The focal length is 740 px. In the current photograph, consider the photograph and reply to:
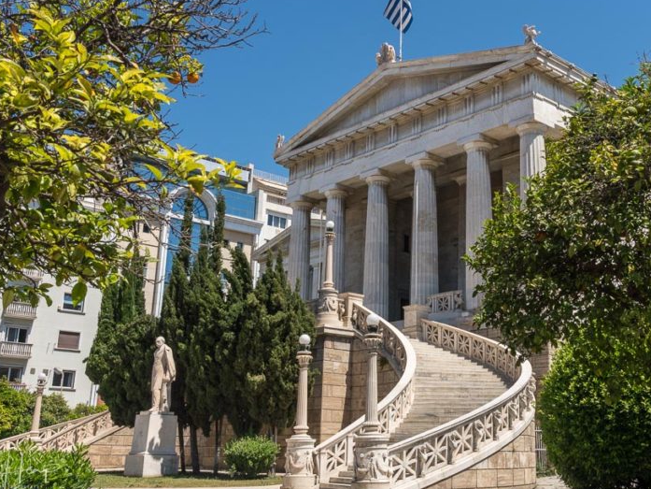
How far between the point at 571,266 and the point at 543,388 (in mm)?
5100

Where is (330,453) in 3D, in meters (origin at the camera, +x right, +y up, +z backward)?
(0.11, -4.67, -16.85)

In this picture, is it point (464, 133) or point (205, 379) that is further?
point (464, 133)

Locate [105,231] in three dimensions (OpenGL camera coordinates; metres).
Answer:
(-2.04, 0.12, -7.03)

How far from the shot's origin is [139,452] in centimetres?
2078

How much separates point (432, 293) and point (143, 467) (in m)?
14.7

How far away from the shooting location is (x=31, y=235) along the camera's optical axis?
696 centimetres

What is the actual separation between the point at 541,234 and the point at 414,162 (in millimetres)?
24634

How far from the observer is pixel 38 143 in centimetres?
544

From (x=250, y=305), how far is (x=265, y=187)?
52954 millimetres

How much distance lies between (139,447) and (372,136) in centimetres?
1986

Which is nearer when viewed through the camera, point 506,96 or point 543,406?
point 543,406

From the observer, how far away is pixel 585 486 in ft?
38.9

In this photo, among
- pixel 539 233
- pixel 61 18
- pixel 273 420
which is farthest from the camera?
pixel 273 420

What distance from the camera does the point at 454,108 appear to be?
1257 inches

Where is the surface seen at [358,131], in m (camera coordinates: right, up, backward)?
(1.59, 5.49, -35.96)

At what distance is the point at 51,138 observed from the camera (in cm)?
534

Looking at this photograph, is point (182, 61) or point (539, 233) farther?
point (539, 233)

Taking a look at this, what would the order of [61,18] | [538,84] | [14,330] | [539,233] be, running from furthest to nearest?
1. [14,330]
2. [538,84]
3. [539,233]
4. [61,18]

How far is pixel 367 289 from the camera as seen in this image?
33.3 meters

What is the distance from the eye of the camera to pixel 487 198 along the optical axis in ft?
96.8

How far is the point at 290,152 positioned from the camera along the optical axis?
40.0 m

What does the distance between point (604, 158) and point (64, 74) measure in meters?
5.55
